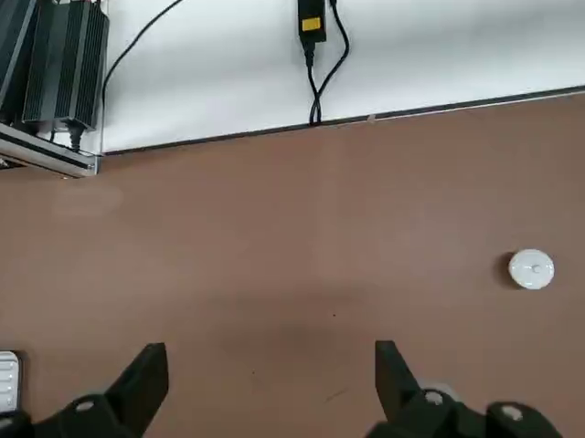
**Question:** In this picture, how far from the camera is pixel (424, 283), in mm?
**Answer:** 516 millimetres

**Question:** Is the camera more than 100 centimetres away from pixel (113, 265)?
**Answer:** No

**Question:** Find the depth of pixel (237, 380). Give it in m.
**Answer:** 0.555 metres

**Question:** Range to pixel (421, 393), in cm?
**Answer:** 9.9 centimetres

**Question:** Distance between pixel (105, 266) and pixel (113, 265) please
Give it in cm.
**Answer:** 1.7 centimetres

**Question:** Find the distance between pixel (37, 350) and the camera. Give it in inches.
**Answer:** 25.2 inches

